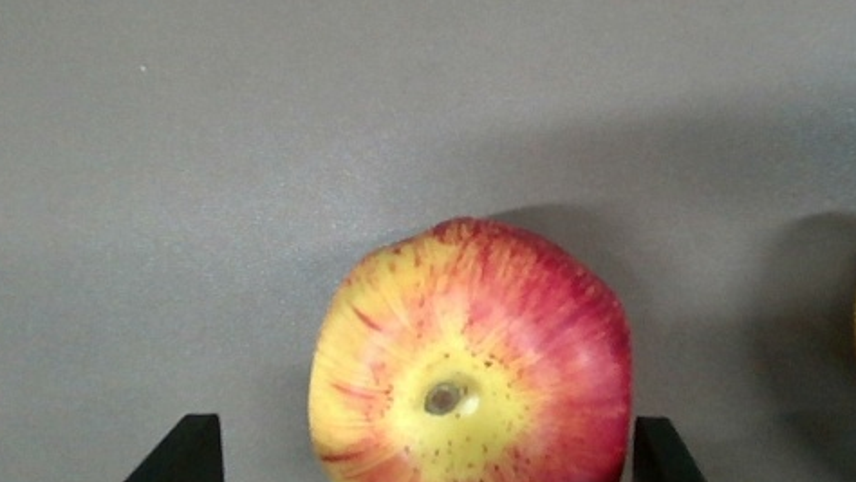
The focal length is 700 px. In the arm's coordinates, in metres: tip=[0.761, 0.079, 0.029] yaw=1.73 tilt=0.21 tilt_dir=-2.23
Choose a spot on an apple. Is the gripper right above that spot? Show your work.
Apple: pixel (470, 417)
Going straight down, the gripper lands at: (427, 456)
Offset right in the picture ≈ 0.016 m
Offset up in the picture ≈ 0.018 m
Picture right, in the arm's axes = (cos(yaw), sin(yaw)) = (cos(1.73), sin(1.73)) = (-0.159, 0.987)
Picture up, in the arm's axes = (-sin(yaw), cos(yaw)) = (-0.987, -0.159)
Move = offset right × picture right + offset up × picture up = 0.016 × (-0.159, 0.987) + 0.018 × (-0.987, -0.159) = (-0.020, 0.013) m
Target = tip + move = (0.761, 0.079) + (-0.020, 0.013) = (0.741, 0.092) m
Length of the move = √((-0.020)² + 0.013²) = 0.024 m
Lined up (within 0.02 m)? 0.024 ≥ 0.02, so no
